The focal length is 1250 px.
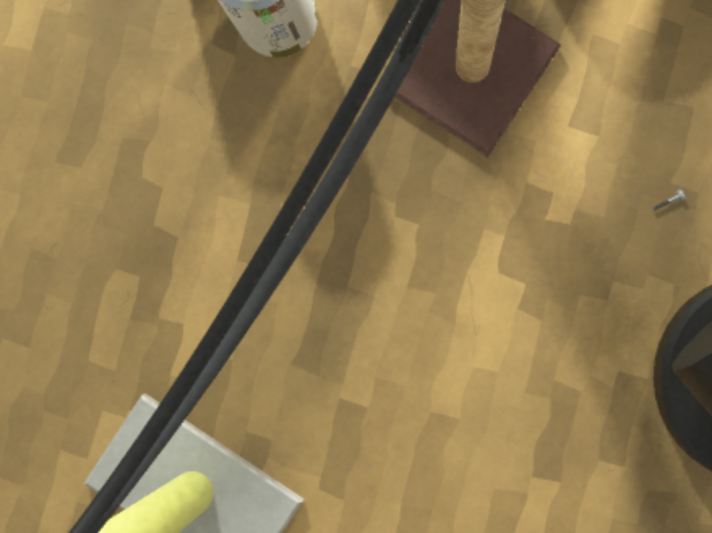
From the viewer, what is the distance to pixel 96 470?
0.810 meters

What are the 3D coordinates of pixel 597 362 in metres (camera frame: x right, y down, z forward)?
(0.158, 0.062, 0.808)

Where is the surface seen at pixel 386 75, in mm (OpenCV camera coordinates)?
(13, -78, 507)

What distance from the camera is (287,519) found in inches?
31.56

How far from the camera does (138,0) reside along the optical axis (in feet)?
2.744

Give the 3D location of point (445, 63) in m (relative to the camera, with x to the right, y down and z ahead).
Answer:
(0.058, -0.131, 0.807)

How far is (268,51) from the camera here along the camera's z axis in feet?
2.644

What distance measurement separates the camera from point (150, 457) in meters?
0.508

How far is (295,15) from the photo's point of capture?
0.749 meters

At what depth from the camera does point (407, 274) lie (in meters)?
0.818

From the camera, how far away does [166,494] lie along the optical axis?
706mm

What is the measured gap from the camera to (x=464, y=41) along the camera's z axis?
70.0 centimetres
